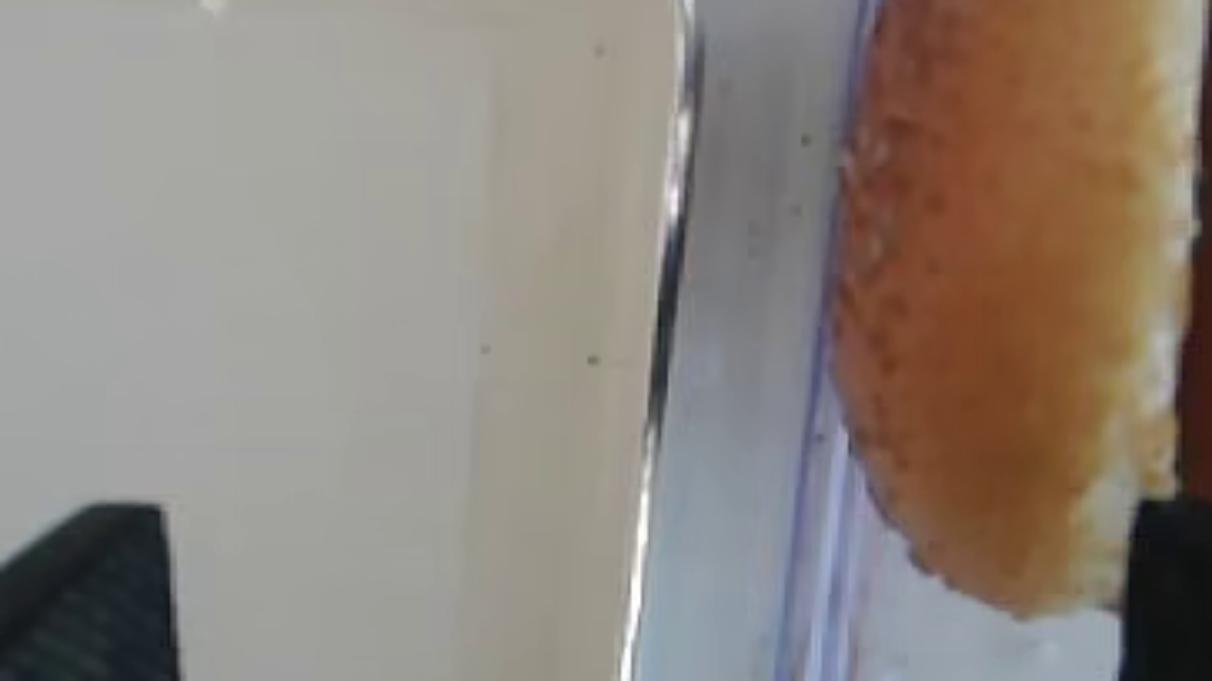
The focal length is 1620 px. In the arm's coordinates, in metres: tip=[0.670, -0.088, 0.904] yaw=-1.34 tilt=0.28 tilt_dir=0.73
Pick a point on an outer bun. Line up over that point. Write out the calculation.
Outer bun: at (1023, 145)
Where the gripper would land: (749, 354)
Offset right in the image ≈ 0.029 m
Offset up in the image ≈ 0.034 m
Image right, in the arm's axes = (cos(yaw), sin(yaw)) = (cos(-1.34), sin(-1.34)) = (0.229, -0.973)
Image up, in the arm's axes = (-sin(yaw), cos(yaw)) = (0.973, 0.229)
Move = offset right · image right + offset up · image up = 0.029 · (0.229, -0.973) + 0.034 · (0.973, 0.229) = (0.040, -0.020) m
Target = tip + move = (0.670, -0.088) + (0.040, -0.020) = (0.710, -0.108) m
Length of the move = √(0.040² + (-0.020)²) = 0.045 m
Already lined up (within 0.02 m)? 0.045 ≥ 0.02, so no
